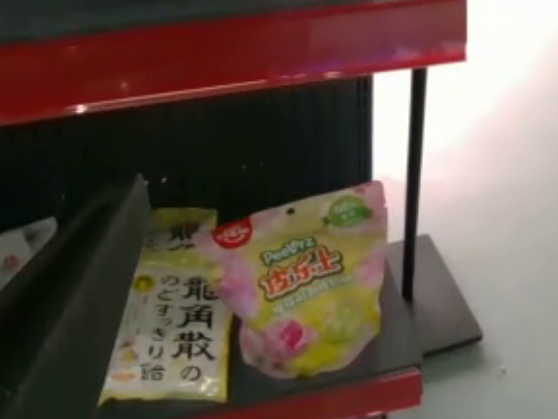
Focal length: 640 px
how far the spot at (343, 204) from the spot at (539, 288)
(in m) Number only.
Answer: 1.0
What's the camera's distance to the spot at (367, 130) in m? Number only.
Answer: 0.8
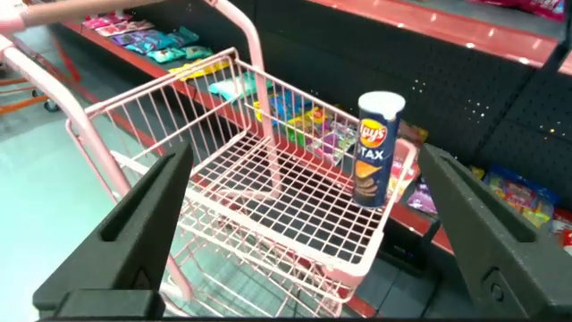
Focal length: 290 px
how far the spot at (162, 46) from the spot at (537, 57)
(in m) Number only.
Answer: 1.2
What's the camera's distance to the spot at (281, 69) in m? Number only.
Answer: 1.1
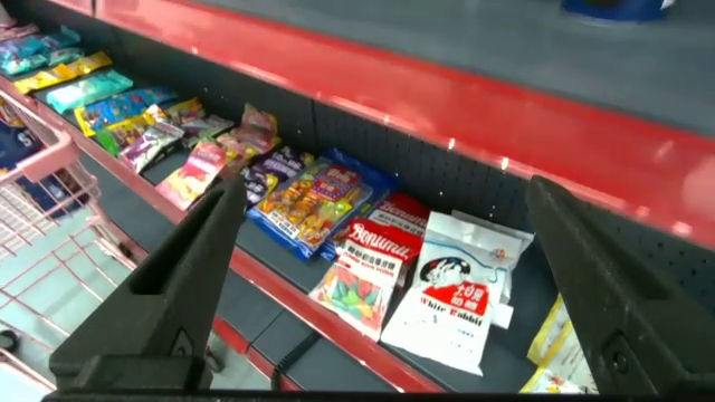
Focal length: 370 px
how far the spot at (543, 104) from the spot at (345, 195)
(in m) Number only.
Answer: 0.5
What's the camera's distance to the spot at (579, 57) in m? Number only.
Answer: 0.2
